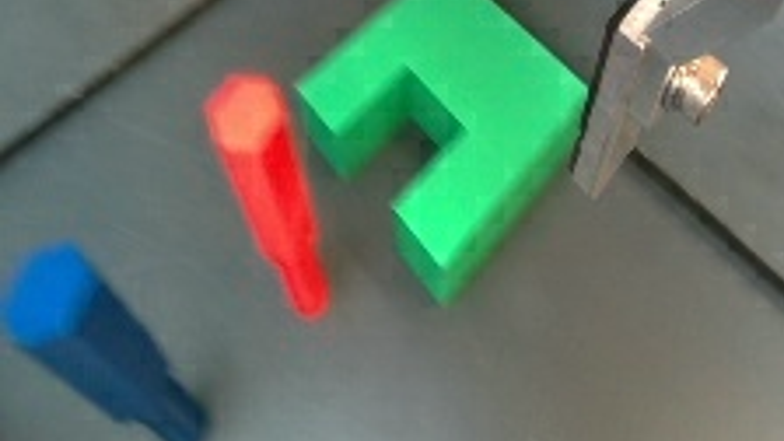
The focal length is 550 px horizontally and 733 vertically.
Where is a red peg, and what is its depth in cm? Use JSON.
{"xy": [246, 117], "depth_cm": 16.6}
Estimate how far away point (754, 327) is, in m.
0.24
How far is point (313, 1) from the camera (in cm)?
33.0
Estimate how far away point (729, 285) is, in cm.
24.9
